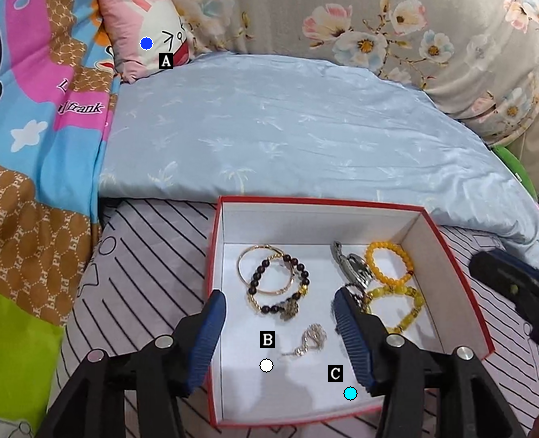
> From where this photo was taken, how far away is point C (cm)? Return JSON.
{"answer_cm": 16.0}
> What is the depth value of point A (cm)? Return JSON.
{"answer_cm": 51.4}
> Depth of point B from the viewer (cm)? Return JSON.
{"answer_cm": 17.5}
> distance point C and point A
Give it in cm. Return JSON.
{"answer_cm": 85.1}
